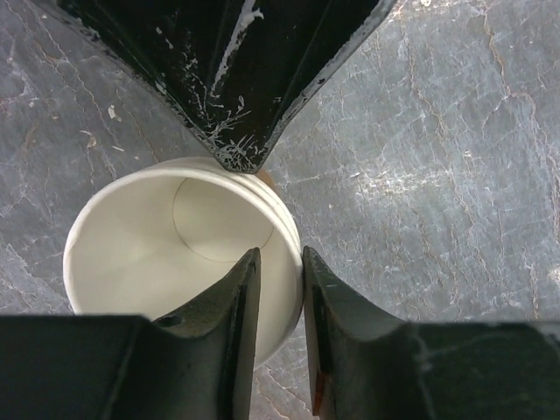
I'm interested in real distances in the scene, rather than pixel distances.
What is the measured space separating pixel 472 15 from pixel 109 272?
0.785ft

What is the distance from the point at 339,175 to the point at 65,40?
7.47 inches

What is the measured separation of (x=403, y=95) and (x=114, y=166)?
0.641 feet

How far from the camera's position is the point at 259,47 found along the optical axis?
81 millimetres

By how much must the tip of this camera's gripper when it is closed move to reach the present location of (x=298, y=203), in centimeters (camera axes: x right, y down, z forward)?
(1.1, -2.4, 8.8)

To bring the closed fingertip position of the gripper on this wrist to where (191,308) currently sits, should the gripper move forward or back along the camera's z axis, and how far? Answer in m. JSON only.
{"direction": "back", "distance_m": 0.065}

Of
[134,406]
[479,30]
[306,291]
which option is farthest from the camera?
[479,30]

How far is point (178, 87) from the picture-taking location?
0.087 metres

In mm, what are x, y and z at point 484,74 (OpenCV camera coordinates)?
(124, -85, 211)

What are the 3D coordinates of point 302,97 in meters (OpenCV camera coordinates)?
(0.005, -0.030, 0.092)

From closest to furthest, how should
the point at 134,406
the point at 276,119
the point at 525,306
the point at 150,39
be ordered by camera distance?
the point at 134,406
the point at 150,39
the point at 276,119
the point at 525,306

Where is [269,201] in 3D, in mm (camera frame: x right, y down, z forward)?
(-6, -3, 121)

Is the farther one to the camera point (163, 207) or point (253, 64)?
point (163, 207)

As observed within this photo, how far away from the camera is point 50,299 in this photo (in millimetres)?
263

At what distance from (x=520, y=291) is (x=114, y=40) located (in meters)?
0.302

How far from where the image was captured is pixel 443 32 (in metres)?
0.204

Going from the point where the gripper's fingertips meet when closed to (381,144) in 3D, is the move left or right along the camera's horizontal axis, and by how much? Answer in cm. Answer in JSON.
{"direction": "right", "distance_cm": 6.5}

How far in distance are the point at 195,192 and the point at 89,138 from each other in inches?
3.60

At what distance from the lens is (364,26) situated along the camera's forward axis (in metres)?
0.068

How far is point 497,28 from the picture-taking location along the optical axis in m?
0.203

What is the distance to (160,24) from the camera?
0.242ft

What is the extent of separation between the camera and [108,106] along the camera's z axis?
0.218 metres

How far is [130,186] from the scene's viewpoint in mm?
128

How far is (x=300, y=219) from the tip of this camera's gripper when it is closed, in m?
0.093

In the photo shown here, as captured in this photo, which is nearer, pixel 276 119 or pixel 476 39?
pixel 276 119

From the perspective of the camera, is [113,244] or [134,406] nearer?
[134,406]

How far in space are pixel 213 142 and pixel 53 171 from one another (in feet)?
0.607
